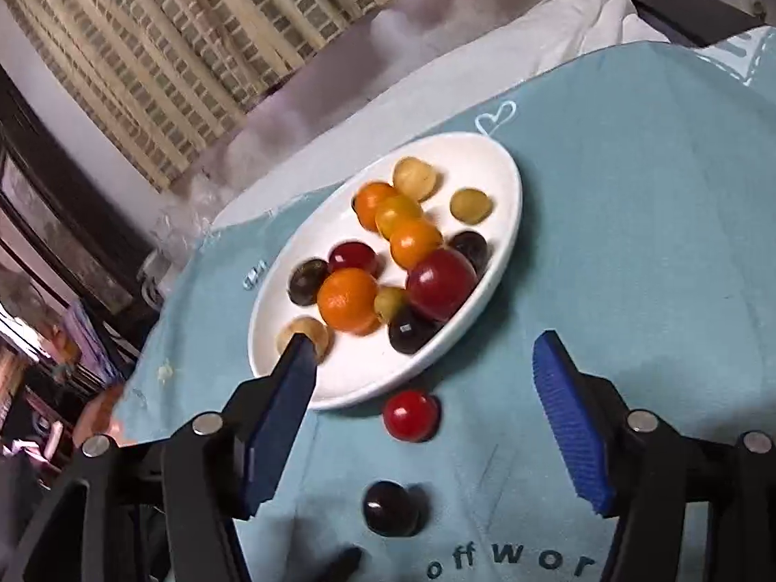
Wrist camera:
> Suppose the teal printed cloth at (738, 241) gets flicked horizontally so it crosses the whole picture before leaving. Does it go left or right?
left
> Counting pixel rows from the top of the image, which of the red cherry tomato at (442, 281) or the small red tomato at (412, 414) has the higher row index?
the small red tomato
